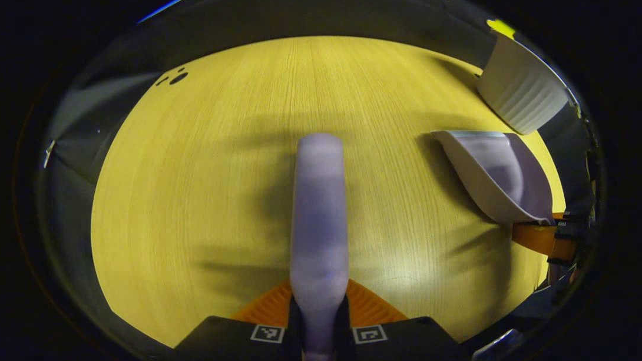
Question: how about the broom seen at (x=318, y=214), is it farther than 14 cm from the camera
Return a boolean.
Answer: false

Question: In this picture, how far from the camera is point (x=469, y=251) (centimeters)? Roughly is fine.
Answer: I'd say 15 cm.

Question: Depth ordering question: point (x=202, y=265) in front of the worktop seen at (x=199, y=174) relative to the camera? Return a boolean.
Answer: true

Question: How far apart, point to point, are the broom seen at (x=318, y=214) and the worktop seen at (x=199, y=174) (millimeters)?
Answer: 161 mm

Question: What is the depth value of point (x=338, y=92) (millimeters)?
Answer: I'd say 234 mm.

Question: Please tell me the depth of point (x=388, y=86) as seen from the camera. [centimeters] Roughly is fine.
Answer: It's 24 cm away.

